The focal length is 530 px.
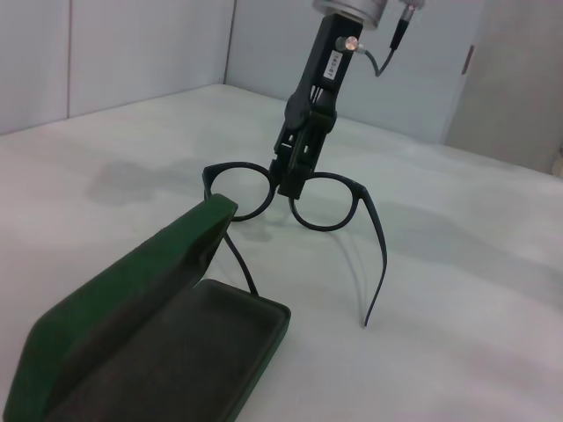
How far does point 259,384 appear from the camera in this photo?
11.88 inches

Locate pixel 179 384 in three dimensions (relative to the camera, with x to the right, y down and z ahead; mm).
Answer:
(-49, 88, 278)

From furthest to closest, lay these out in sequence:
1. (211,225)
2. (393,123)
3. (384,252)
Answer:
(393,123)
(384,252)
(211,225)

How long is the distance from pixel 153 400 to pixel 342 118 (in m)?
0.716

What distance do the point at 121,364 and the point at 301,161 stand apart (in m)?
0.233

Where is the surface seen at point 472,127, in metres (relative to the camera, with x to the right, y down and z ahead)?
(0.678, -0.299, 1.858)

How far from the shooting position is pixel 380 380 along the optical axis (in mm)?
324

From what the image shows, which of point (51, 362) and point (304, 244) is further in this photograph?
point (304, 244)

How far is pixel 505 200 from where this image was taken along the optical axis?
26.56 inches

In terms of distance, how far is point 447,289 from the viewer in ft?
1.446

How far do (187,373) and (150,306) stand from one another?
0.043 meters

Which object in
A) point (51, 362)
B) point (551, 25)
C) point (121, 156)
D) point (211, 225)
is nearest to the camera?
point (51, 362)

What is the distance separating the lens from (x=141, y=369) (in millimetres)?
282

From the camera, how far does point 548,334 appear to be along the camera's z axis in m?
0.407

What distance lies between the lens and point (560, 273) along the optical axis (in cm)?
50.7

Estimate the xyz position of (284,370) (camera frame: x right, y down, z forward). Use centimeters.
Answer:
(0.5, 9.3, 31.6)

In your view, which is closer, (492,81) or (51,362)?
(51,362)

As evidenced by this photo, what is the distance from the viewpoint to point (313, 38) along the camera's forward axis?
88.6 centimetres

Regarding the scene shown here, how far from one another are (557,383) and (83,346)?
0.305 meters

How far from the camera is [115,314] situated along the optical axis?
0.212 metres

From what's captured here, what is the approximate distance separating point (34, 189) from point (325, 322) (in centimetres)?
27.4

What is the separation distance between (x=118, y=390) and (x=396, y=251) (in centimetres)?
29.5

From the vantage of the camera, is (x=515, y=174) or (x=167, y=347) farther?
(x=515, y=174)
